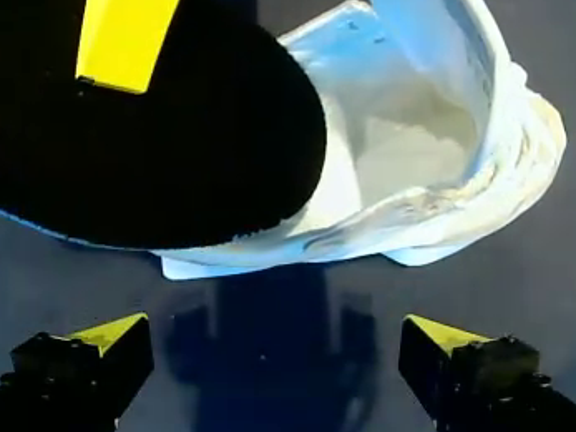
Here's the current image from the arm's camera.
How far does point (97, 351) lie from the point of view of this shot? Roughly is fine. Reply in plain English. Measured from the camera, point (97, 351) is 74 millimeters away.
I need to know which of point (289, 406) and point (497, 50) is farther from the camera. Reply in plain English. From the camera's viewpoint, the farther of point (289, 406) and point (497, 50) is point (289, 406).
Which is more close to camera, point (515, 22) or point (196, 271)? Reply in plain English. Of point (515, 22) and point (196, 271), the one in front from the camera's view is point (196, 271).
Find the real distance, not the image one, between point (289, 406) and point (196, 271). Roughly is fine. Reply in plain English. In the real scene, point (289, 406) and point (196, 271) are separated by 109 millimeters, point to point.
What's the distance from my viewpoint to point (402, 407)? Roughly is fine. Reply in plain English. Looking through the camera, point (402, 407) is about 210 millimeters away.
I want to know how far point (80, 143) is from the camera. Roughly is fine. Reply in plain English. The z-distance from the camera to point (80, 143) is 70 millimeters.
